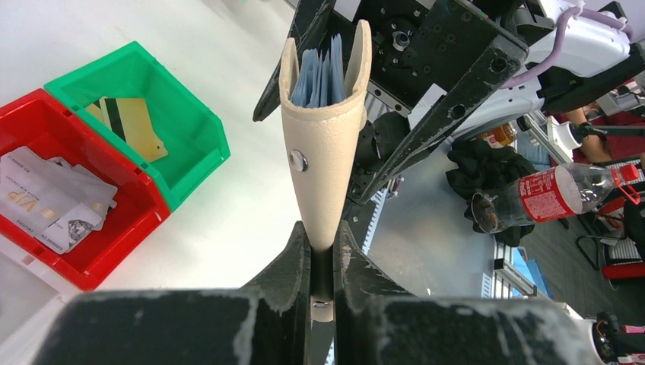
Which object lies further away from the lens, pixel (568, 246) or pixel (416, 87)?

Pixel (568, 246).

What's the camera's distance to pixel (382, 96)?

254 millimetres.

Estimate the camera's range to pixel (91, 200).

379 millimetres.

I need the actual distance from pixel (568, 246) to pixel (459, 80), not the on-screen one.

3907 millimetres.

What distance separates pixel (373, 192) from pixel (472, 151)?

713 millimetres.

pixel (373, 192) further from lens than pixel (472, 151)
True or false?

False.

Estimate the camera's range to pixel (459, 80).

192 millimetres.

